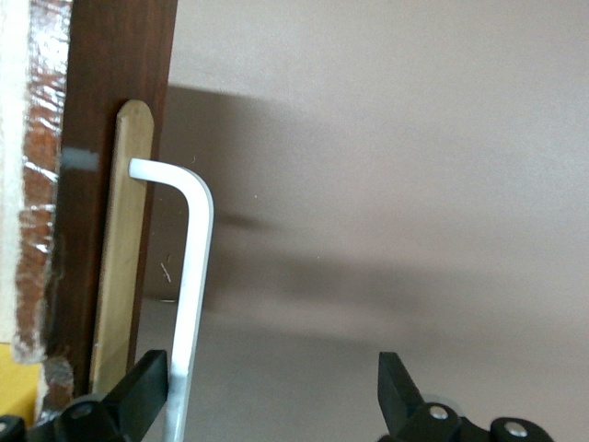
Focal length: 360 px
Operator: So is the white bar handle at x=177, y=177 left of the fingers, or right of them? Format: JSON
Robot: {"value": "left"}
